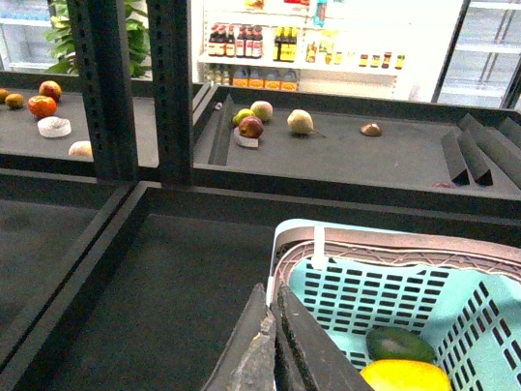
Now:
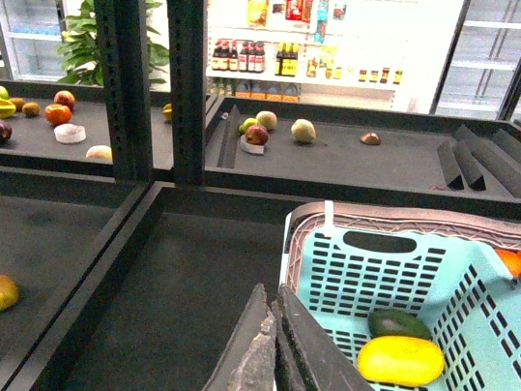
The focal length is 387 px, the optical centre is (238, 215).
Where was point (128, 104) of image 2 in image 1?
[107, 98]
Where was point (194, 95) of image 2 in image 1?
[178, 88]
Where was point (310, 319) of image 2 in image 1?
on the gripper
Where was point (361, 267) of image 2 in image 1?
[360, 282]
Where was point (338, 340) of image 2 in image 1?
hidden
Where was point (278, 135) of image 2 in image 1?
[274, 127]
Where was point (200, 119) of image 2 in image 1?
[187, 113]
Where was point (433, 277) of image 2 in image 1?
[438, 293]
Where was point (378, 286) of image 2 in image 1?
[378, 302]
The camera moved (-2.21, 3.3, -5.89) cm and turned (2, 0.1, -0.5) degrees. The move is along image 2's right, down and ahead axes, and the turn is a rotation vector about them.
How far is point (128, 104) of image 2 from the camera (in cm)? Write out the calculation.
Same point in image 1: (107, 98)
Lens distortion: small
Corrected for the turn = (107, 98) rotated by (-2, -0.1, 0.5) degrees = (109, 111)
Shift in x = 109 − 128 = -19 px
Pixels from centre = 109 − 238 = -129 px
Depth = (focal length × move right − pixels from centre × move ahead) ÷ shift = (387 × (-2.21) − (-129) × (-5.89)) ÷ (-19) = (-855.27 − 759.81) ÷ (-19) = -1615.08 ÷ (-19) = 85.0 cm
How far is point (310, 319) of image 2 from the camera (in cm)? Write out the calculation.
Same point in image 1: it moves with the camera, so can't triangulate
Depth by eye ≈ 8.5 cm
